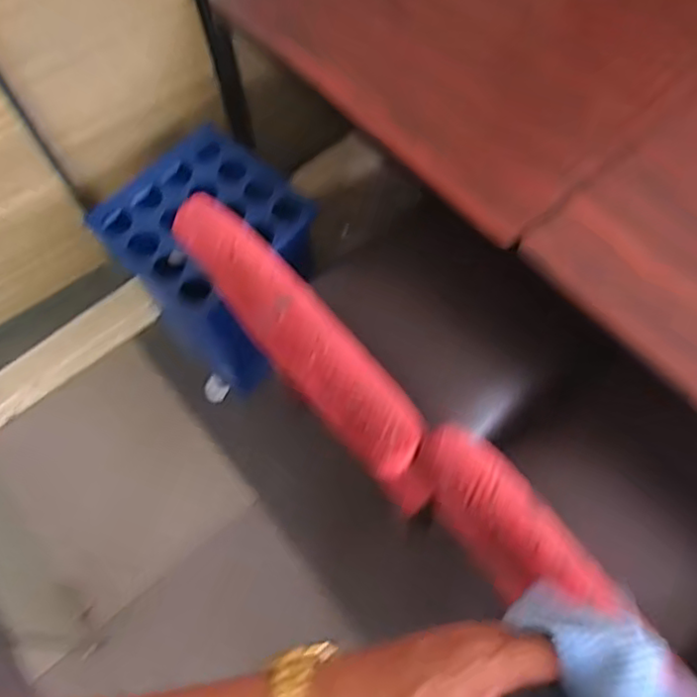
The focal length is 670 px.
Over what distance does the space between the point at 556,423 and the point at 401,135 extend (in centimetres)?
60.1

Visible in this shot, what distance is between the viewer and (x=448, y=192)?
44.75 inches

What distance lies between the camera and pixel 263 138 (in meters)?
1.786

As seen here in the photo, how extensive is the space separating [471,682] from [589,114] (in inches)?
41.48

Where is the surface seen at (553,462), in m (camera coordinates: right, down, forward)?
(0.385, 0.214, 1.256)

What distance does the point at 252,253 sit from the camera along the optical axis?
34.91 inches

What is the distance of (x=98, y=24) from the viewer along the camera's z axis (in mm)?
1353

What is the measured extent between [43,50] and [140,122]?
0.259 metres

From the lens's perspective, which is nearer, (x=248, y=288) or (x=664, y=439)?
(x=248, y=288)

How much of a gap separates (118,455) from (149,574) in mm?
322

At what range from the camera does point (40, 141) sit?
4.666 feet

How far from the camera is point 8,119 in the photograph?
1.323 metres

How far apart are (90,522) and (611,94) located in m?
1.585

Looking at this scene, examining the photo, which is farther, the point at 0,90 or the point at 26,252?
the point at 26,252

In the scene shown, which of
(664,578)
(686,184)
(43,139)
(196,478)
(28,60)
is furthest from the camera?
(196,478)

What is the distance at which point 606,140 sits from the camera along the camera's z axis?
3.640 feet

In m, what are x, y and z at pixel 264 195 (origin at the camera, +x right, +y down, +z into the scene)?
(-0.175, -0.320, 1.402)

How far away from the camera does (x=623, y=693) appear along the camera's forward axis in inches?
12.61

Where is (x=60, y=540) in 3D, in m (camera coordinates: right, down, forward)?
(-0.767, 0.511, 1.789)

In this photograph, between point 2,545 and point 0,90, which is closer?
point 0,90

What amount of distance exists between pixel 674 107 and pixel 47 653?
5.018 feet

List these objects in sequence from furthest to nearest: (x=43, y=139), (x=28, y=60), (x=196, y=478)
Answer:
(x=196, y=478) > (x=43, y=139) > (x=28, y=60)

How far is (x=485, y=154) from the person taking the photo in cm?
116.6
